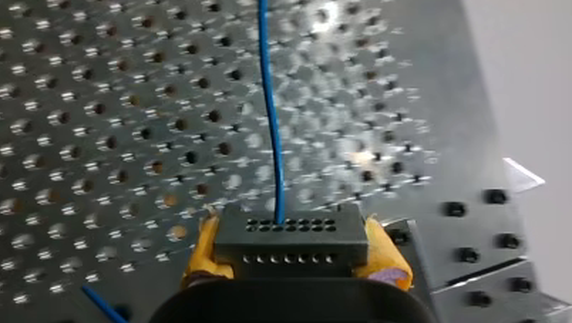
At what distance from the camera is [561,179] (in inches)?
11.58

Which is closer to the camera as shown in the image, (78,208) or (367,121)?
(78,208)

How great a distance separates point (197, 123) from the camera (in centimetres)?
24.8

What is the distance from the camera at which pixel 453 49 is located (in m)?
0.272

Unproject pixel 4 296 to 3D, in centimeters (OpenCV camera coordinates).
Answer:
(-15.5, 7.4, 23.3)

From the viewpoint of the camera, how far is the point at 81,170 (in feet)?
0.783

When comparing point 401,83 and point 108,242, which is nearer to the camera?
point 108,242

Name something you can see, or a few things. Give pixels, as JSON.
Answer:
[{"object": "dark connector", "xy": [290, 236]}, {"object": "blue cable", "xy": [272, 127]}]

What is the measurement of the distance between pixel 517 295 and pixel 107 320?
255mm

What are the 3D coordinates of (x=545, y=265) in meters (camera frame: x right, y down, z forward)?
(0.182, 0.073, 0.300)

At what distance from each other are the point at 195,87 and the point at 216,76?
0.014 m

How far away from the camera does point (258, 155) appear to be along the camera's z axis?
254mm

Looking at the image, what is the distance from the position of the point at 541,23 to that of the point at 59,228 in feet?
1.064

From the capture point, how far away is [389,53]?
10.46 inches

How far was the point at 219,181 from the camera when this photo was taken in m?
0.250

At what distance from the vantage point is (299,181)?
0.844 ft

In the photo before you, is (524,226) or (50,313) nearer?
(50,313)

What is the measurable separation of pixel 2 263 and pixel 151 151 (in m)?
0.101
